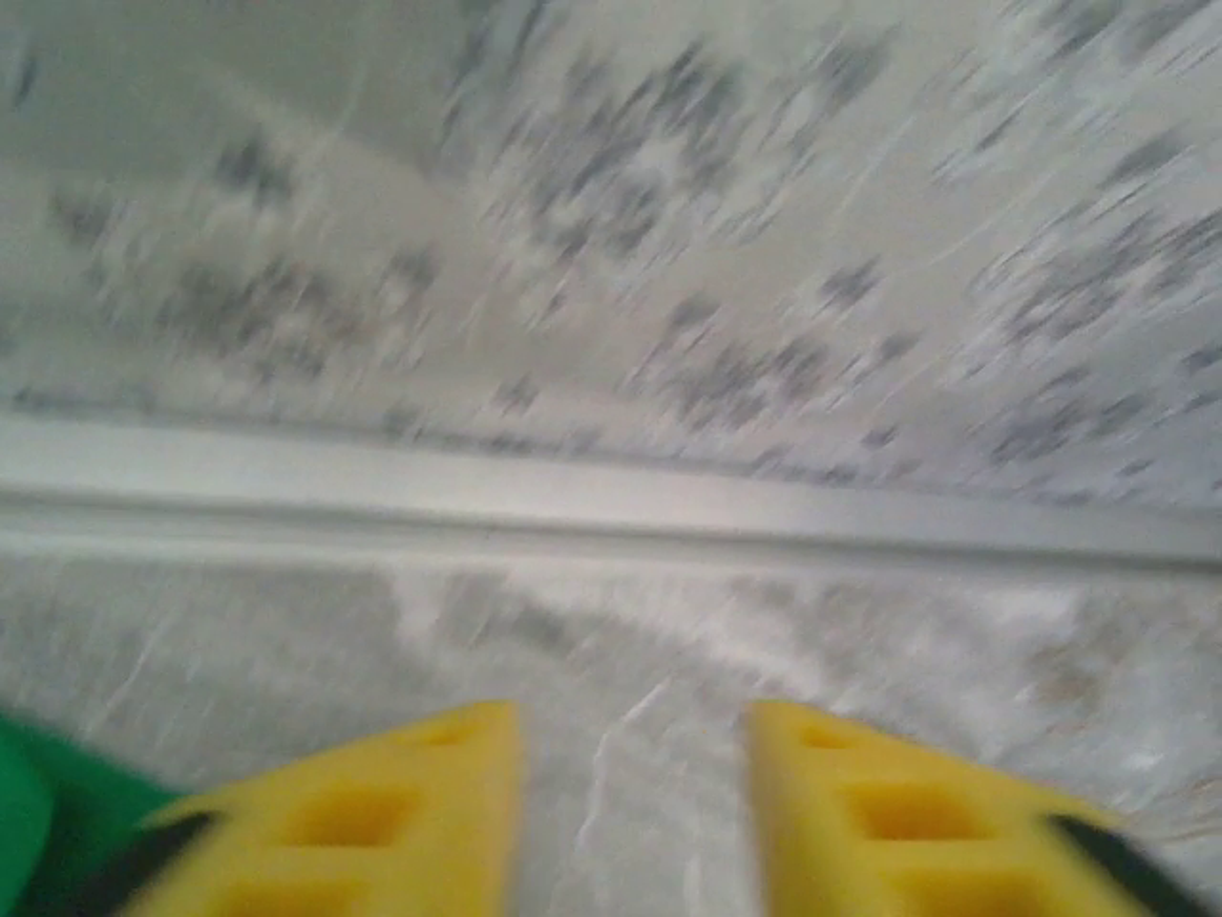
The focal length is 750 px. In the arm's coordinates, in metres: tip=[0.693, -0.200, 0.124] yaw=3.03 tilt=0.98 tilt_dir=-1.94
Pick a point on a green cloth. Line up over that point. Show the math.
Green cloth: pixel (73, 807)
Going straight down, the gripper lands at: (487, 789)
Offset right in the picture ≈ -0.080 m
Offset up in the picture ≈ -0.006 m
Picture right, in the arm's axes = (cos(yaw), sin(yaw)) = (cos(3.03), sin(3.03)) = (-0.994, 0.111)
Picture up, in the arm's axes = (-sin(yaw), cos(yaw)) = (-0.111, -0.994)
Move = offset right × picture right + offset up × picture up = -0.080 × (-0.994, 0.111) + (-0.006) × (-0.111, -0.994) = (0.080, -0.003) m
Goal = tip + move = (0.693, -0.200) + (0.080, -0.003) = (0.773, -0.203) m
Distance to move = √(0.080² + (-0.003)²) = 0.080 m
Lined up before the move (within 0.02 m)? 0.080 ≥ 0.02, so no
